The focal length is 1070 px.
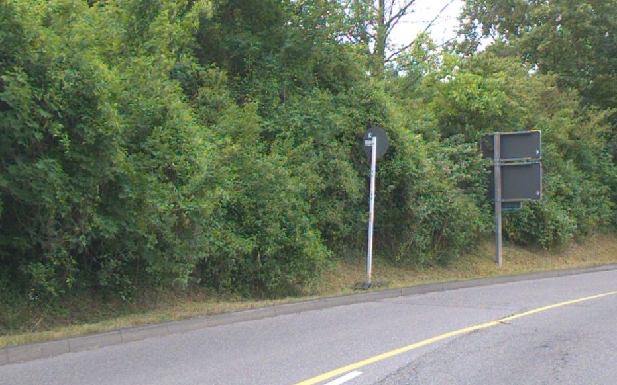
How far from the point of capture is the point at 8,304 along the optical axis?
13726 mm

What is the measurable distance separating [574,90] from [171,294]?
24.9 meters

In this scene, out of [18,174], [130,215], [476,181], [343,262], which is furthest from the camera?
[476,181]

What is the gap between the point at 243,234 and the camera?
60.0 feet

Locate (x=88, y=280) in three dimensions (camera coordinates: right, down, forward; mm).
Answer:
(-3079, 1178, 15303)

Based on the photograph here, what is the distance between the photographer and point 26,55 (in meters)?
12.4

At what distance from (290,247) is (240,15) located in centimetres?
690

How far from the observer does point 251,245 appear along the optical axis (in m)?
17.4

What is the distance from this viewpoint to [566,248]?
34432mm

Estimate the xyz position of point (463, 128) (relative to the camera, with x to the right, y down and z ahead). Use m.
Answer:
(4.52, -1.80, 31.01)

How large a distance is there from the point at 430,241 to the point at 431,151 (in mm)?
2230

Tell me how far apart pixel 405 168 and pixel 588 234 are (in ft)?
50.9

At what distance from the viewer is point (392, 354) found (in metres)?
11.8

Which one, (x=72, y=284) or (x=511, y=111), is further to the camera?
(x=511, y=111)

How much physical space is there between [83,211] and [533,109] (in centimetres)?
2657

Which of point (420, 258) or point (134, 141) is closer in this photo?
point (134, 141)

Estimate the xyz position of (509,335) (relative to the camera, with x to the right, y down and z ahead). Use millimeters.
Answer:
(2711, 1835, 14228)

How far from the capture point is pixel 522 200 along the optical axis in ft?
105

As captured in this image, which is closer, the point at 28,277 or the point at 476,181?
the point at 28,277

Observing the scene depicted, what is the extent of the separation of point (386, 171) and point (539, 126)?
12.1 metres

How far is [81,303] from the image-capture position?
14.8m

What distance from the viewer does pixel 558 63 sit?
1615 inches

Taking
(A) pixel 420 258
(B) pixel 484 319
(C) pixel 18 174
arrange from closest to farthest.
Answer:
(C) pixel 18 174, (B) pixel 484 319, (A) pixel 420 258
